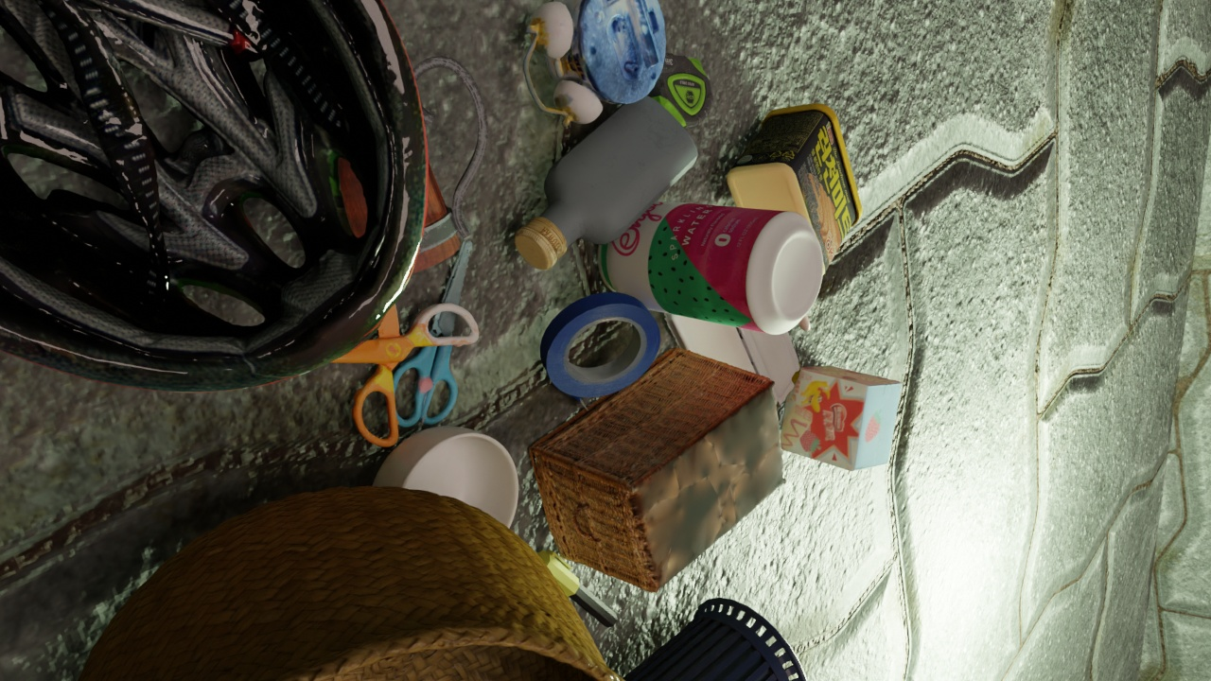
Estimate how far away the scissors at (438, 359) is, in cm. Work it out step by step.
Edges: (463, 240), (445, 419)
Actual size parallel to the image plane ≈ 12.5 cm
Apparent size = sqrt((463 - 445)^2 + (419 - 240)^2) = 180 px
Focal length ≈ 870 px
Depth = focal length * actual size / apparent size = 870 * 12.5 / 180 = 60.4 cm
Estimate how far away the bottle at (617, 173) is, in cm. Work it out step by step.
Edges: (520, 255), (678, 119)
Actual size parallel to the image plane ≈ 15.6 cm
Apparent size = sqrt((678 - 520)^2 + (255 - 119)^2) = 208 px
Depth = focal length * actual size / apparent size = 870 * 15.6 / 208 = 65.2 cm
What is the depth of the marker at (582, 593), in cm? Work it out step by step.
Edges: (538, 551), (613, 625)
Actual size parallel to the image plane ≈ 9.0 cm
Apparent size = sqrt((613 - 538)^2 + (625 - 551)^2) = 105 px
Depth = focal length * actual size / apparent size = 870 * 9.0 / 105 = 74.6 cm
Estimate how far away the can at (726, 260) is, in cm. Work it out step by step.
Edges: (602, 246), (819, 290)
Actual size parallel to the image plane ≈ 17.1 cm
Apparent size = sqrt((819 - 602)^2 + (290 - 246)^2) = 221 px
Depth = focal length * actual size / apparent size = 870 * 17.1 / 221 = 67.3 cm
